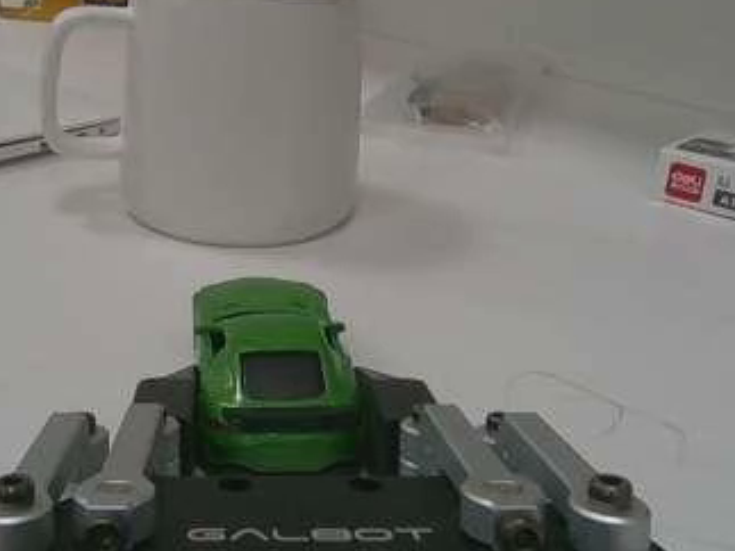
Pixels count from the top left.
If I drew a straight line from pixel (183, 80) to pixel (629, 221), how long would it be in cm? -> Taking depth into account, pixel (183, 80) and pixel (629, 221) are 18.9 cm apart.
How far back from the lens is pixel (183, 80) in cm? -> The distance between the lens and pixel (183, 80) is 28.9 cm.
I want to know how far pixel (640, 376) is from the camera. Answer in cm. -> Pixel (640, 376) is at a depth of 26.1 cm.
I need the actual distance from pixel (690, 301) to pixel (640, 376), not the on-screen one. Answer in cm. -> The vector from pixel (690, 301) to pixel (640, 376) has a length of 6.0 cm.
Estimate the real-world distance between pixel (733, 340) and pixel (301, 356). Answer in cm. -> A straight line from pixel (733, 340) to pixel (301, 356) would be 14.8 cm long.
